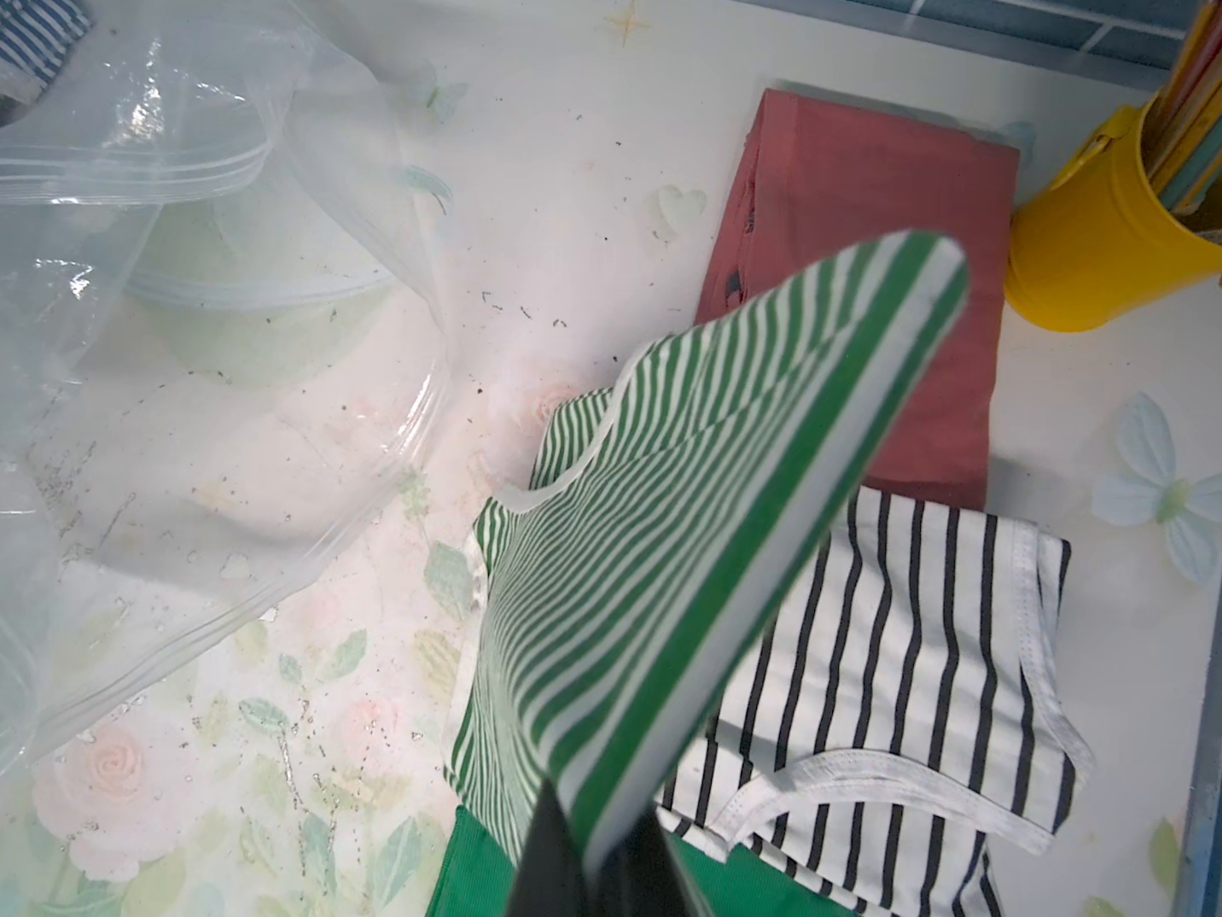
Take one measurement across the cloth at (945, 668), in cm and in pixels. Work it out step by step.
Physical size ≈ 21.5 cm
Edge pixels: (811, 888), (1033, 526)
Size in the image = sqrt((1033 - 811)^2 + (888 - 526)^2) = 425 px
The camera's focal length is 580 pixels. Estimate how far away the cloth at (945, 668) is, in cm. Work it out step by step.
Depth = focal length * physical size / size in the image = 580 * 21.5 / 425 = 29.3 cm
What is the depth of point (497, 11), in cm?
44.3
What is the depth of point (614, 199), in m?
0.418
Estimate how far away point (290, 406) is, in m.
0.407
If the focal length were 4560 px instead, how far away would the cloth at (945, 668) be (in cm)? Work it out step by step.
Depth = focal length * physical size / size in the image = 4560 * 21.5 / 425 = 230.7 cm
